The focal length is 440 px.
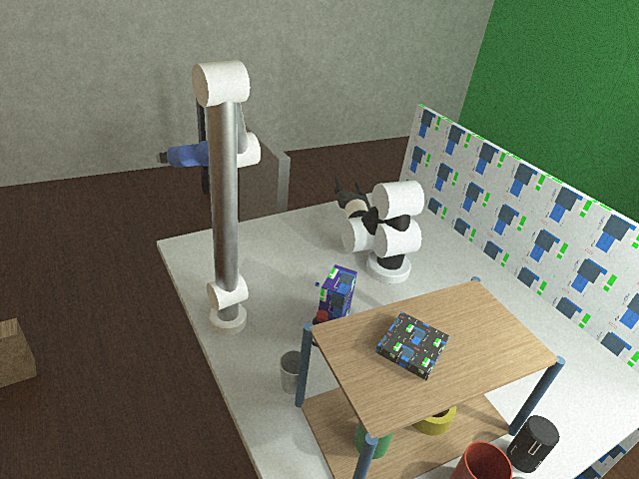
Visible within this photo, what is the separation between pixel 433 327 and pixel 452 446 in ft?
1.001

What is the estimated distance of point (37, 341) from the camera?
2.164 meters

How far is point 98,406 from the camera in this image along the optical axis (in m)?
1.929

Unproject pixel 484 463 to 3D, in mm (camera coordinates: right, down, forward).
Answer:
(339, 460, 906)

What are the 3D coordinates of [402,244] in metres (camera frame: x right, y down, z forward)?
(0.249, 0.016, 1.320)

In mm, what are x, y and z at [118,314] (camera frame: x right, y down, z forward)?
(-1070, 401, 2350)

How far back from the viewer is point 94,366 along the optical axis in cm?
208.5

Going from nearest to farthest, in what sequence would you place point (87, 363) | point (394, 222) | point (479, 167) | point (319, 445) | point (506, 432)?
point (319, 445)
point (506, 432)
point (394, 222)
point (479, 167)
point (87, 363)

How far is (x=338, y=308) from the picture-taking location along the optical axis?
113.9 centimetres

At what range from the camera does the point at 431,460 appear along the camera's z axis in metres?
0.939

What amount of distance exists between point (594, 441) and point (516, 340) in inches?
14.91

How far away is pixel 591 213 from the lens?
1.212 metres

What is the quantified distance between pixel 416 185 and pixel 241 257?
0.593 metres

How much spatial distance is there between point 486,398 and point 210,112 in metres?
0.911

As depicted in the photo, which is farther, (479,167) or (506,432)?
(479,167)

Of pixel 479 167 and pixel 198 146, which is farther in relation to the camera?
pixel 479 167

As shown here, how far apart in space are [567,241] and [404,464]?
80.6cm

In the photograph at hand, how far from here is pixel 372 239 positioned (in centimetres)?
137.1

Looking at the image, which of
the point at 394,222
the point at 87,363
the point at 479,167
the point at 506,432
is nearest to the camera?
the point at 506,432

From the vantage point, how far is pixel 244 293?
1118mm

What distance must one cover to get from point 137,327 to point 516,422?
6.253 ft

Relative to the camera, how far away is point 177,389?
6.671 ft

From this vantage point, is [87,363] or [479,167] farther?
[87,363]
